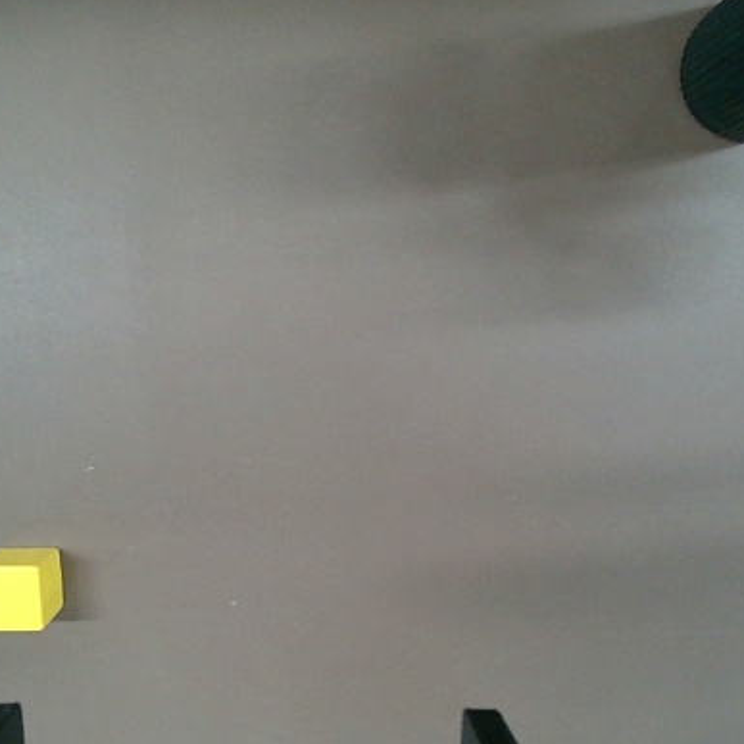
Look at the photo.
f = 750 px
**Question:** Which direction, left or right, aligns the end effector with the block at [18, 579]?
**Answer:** Left, I think.

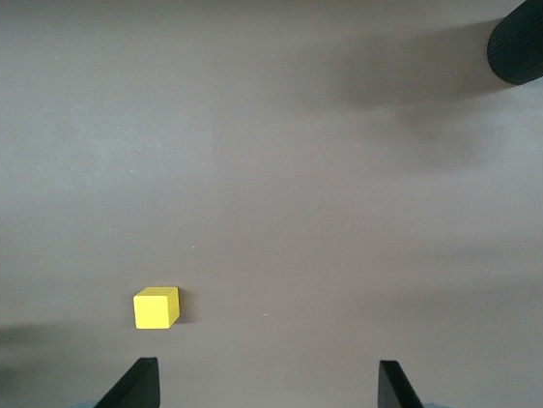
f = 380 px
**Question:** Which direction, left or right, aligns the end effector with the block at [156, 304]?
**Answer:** Left, I think.

